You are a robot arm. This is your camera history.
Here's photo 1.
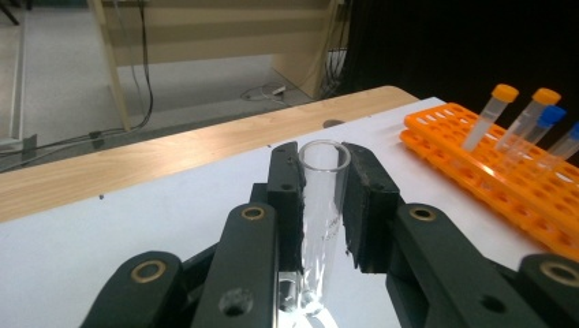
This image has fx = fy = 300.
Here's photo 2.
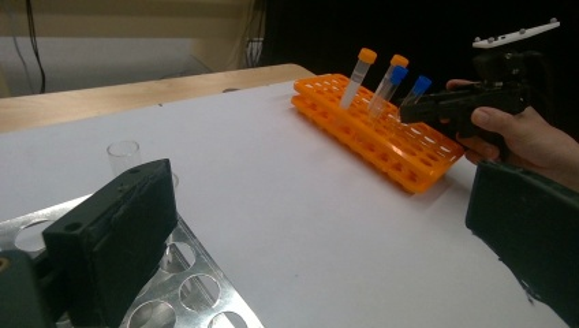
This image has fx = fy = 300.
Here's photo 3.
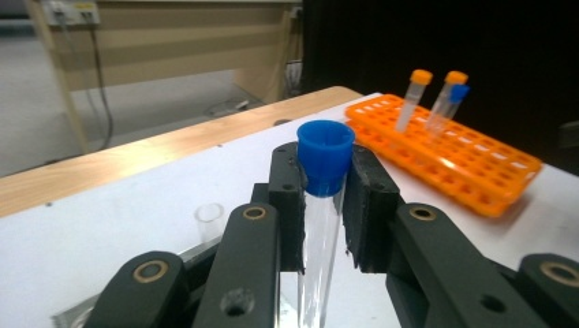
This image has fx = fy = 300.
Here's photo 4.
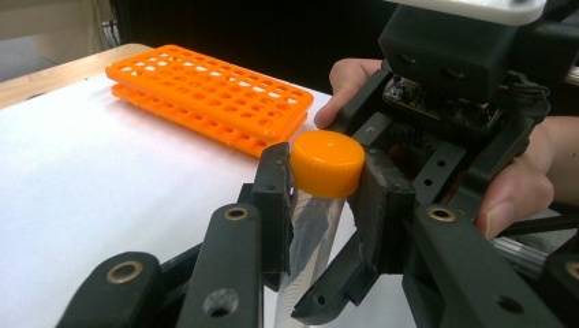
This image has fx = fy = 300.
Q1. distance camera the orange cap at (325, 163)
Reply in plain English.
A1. Looks like 9.1 centimetres.

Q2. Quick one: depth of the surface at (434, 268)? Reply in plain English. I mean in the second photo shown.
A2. The surface at (434, 268) sits about 29.3 centimetres away.

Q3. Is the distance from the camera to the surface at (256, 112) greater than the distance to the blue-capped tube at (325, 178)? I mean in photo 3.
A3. yes

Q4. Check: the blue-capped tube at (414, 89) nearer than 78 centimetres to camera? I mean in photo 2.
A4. yes

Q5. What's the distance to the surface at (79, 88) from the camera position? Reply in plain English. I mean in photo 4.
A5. Estimated at 40.5 centimetres.

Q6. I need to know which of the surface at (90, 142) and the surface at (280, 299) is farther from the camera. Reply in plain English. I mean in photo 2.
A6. That's the surface at (90, 142).

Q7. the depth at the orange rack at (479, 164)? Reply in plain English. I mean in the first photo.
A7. The orange rack at (479, 164) sits about 34.4 centimetres away.

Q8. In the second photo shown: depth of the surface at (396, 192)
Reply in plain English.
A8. The camera is 37.8 centimetres from the surface at (396, 192).

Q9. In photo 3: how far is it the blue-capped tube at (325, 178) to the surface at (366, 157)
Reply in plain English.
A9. Looks like 1.6 centimetres.

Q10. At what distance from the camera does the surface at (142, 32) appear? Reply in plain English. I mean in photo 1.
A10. Estimated at 124.8 centimetres.

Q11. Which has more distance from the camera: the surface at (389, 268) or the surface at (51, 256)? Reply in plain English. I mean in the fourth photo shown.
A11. The surface at (51, 256) is further away.

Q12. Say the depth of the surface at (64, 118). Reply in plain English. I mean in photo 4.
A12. 34.9 centimetres, roughly.

